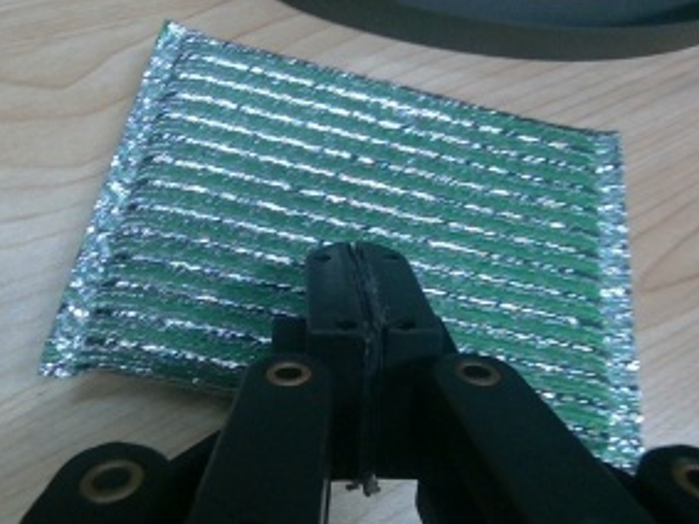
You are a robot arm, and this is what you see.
[request] Compute the depth of the surface at (389,216) in camera coordinates. Reply in plain English.
[reply] The surface at (389,216) sits about 5.7 inches away.
[request] Compute the depth of the surface at (366,451) in camera coordinates. Reply in plain English.
[reply] The surface at (366,451) sits about 3.3 inches away.
[request] Compute the depth of the surface at (482,495) in camera coordinates. Reply in plain English.
[reply] The surface at (482,495) sits about 2.4 inches away.
[request] Compute the depth of the surface at (431,443) in camera coordinates. Reply in plain English.
[reply] The surface at (431,443) sits about 3.0 inches away.
[request] Compute the depth of the surface at (485,352) in camera coordinates. Reply in plain English.
[reply] The surface at (485,352) sits about 5.3 inches away.
